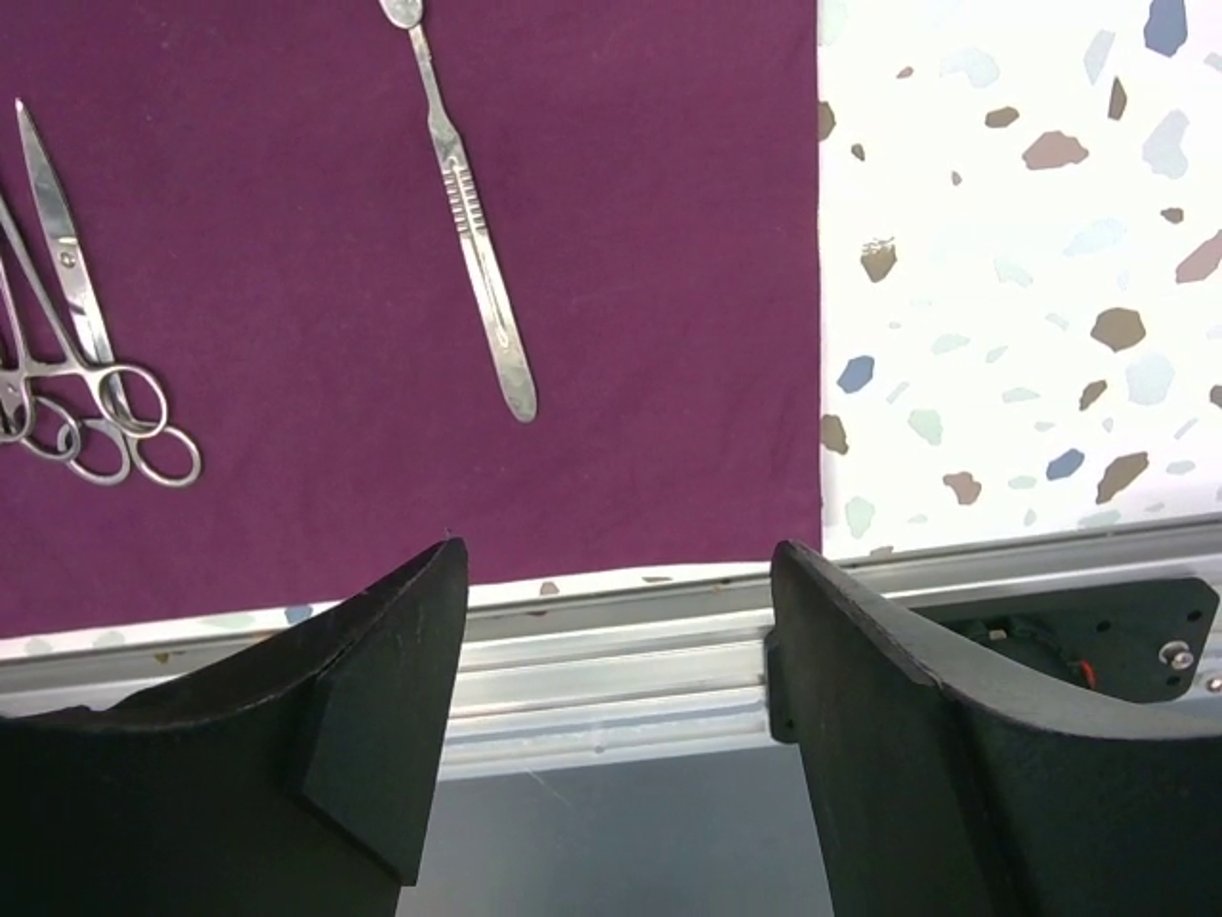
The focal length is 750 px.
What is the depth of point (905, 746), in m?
0.082
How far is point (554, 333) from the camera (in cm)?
26.5
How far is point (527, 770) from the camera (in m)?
0.380
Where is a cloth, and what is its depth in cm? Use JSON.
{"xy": [239, 144], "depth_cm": 23.2}
